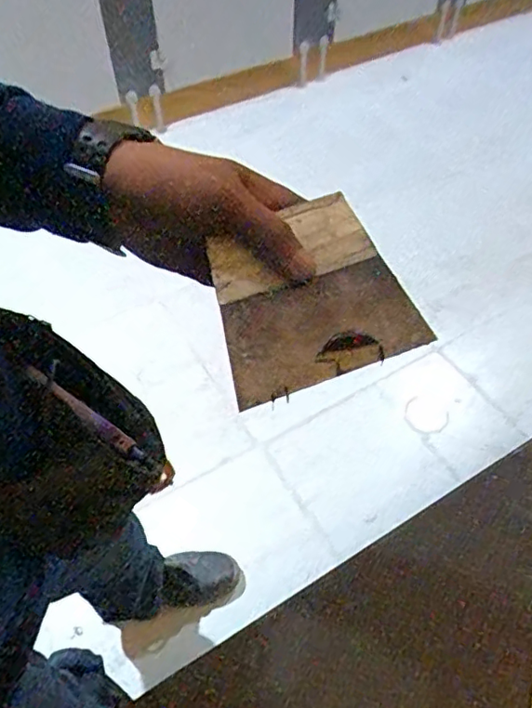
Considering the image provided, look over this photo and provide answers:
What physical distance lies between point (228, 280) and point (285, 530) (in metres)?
1.208

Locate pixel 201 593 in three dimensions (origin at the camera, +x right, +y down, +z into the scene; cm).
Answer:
(-13.5, 50.0, 118.6)

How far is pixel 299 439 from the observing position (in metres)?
1.435

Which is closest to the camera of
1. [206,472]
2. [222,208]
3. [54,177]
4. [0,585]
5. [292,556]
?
[222,208]

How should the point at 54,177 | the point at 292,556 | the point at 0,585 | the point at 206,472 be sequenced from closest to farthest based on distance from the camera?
the point at 54,177
the point at 0,585
the point at 292,556
the point at 206,472

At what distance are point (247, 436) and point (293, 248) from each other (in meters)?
1.213

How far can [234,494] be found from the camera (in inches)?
58.59

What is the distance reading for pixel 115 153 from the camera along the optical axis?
1.009ft

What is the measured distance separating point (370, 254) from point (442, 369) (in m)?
1.249

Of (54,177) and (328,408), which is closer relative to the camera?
(54,177)

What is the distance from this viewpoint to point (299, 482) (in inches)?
55.17

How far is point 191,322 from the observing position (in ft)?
5.088

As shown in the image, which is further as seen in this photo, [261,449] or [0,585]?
[261,449]

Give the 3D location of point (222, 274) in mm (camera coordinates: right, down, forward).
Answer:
(-23, -42, 302)

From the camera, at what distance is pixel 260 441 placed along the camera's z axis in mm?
1462

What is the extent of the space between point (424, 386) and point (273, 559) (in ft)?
1.923

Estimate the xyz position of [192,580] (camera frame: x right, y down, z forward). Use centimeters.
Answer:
(-15.4, 47.3, 118.6)

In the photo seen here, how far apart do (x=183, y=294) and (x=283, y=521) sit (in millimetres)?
648

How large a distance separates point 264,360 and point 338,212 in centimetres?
9.5

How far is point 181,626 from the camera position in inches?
46.40

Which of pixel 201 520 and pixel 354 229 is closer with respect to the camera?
pixel 354 229

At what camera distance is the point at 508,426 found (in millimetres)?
1439

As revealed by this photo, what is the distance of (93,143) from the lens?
315 mm
